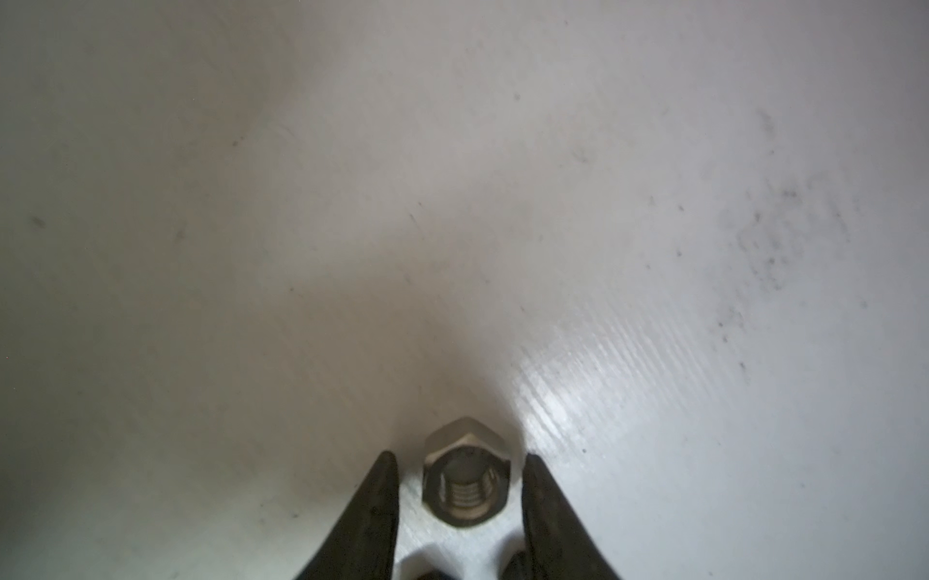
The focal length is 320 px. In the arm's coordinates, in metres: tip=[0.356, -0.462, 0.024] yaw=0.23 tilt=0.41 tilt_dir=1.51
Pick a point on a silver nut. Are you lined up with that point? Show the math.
Silver nut: at (466, 464)
Where the gripper would land: (464, 471)
Error right in the image ~ 0.001 m
Error up in the image ~ 0.004 m
Image right, in the arm's axes = (cos(yaw), sin(yaw)) = (cos(0.23), sin(0.23)) = (0.974, 0.228)
Image up, in the arm's axes = (-sin(yaw), cos(yaw)) = (-0.228, 0.974)
Move = error right * image right + error up * image up = 0.001 * (0.974, 0.228) + 0.004 * (-0.228, 0.974) = (0.000, 0.004) m
Goal = tip + move = (0.356, -0.462) + (0.000, 0.004) = (0.356, -0.458) m
Length of the move = sqrt(0.000**2 + 0.004**2) = 0.004 m
Lined up (within 0.02 m)? 0.004 < 0.02, so yes
